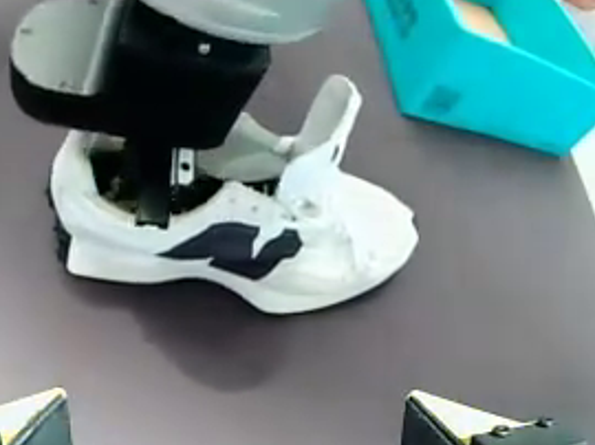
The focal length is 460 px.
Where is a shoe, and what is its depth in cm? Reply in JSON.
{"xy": [291, 234], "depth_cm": 32.0}
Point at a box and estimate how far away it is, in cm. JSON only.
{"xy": [538, 91], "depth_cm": 45.3}
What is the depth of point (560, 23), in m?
0.54
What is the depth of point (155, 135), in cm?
21.9
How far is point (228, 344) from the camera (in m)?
0.35
